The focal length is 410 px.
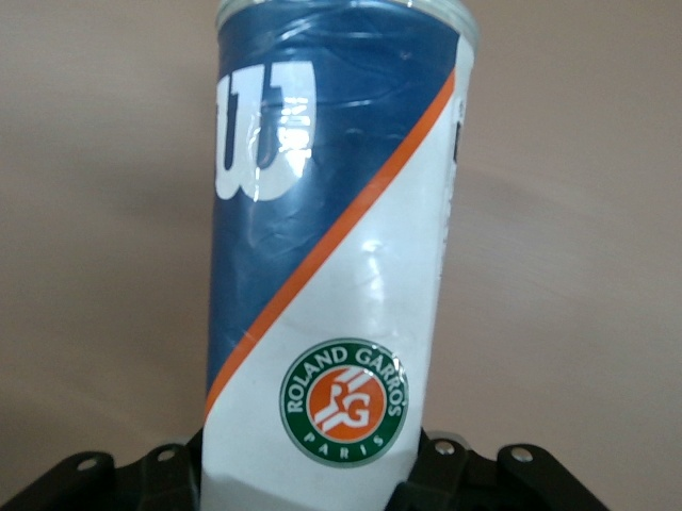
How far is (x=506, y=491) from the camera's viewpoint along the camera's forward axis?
0.315ft

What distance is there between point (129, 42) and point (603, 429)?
372 mm

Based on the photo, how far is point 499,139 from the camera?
240 mm

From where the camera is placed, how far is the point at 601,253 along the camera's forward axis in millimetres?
248

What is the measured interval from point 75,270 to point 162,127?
0.337 ft

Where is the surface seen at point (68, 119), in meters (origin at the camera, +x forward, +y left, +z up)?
(0.238, 0.160, 0.080)

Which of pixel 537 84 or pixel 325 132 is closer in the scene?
pixel 325 132

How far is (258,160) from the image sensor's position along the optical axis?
9.2 cm

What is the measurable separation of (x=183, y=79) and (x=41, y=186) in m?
0.11

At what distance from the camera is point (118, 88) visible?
23.6 centimetres

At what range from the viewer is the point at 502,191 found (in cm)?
24.3

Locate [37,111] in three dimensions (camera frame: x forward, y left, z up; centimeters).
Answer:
(23.8, 17.8, 8.5)

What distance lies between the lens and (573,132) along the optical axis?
0.24 meters

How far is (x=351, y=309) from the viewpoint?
0.09 m

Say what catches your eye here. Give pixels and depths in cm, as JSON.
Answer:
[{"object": "can", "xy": [330, 244], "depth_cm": 9.1}]

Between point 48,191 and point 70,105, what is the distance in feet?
0.17

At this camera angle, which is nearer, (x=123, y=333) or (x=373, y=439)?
(x=373, y=439)

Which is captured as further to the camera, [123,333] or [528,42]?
[123,333]
